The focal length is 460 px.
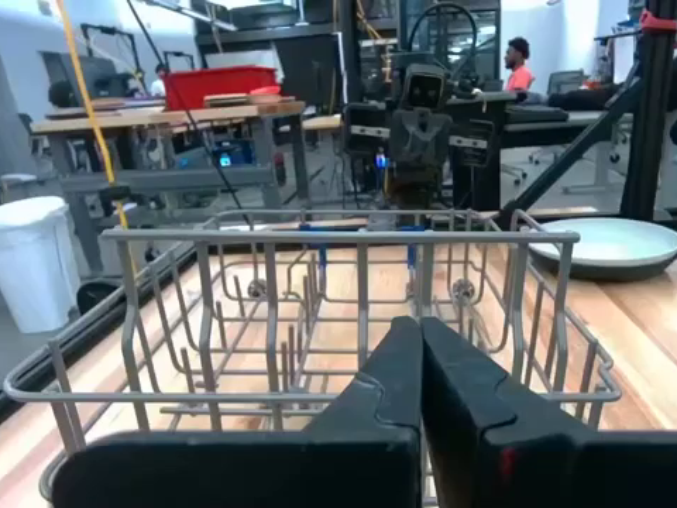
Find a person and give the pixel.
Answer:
(516, 64)

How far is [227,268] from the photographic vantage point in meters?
0.686

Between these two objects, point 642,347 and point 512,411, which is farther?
point 642,347

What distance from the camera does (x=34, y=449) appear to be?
1.212ft

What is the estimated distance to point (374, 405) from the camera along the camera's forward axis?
6.3 centimetres

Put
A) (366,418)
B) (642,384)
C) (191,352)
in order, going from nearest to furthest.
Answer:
(366,418), (642,384), (191,352)

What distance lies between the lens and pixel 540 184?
2.329 ft

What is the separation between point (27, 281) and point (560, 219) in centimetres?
257.0

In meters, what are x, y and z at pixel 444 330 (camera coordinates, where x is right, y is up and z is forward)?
(0.022, -0.016, 0.093)

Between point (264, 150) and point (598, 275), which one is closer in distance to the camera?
point (598, 275)

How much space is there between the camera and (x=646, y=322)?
0.435 meters

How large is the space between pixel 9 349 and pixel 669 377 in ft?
8.521

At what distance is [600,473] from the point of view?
3.5 cm

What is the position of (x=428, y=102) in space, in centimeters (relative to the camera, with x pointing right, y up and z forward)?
(11.4, 19.2, 57.2)

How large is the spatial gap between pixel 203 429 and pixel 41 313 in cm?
258.1

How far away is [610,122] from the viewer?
656 mm

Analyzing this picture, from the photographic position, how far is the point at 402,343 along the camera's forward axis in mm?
87
